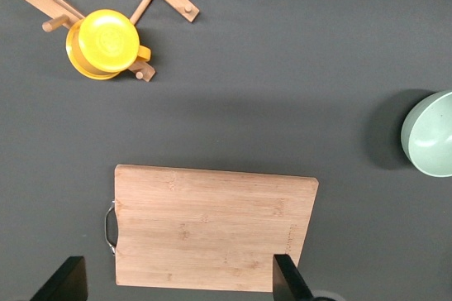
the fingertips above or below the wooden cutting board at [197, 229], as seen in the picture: below
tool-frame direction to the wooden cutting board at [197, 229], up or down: down
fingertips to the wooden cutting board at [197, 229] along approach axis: 38 cm
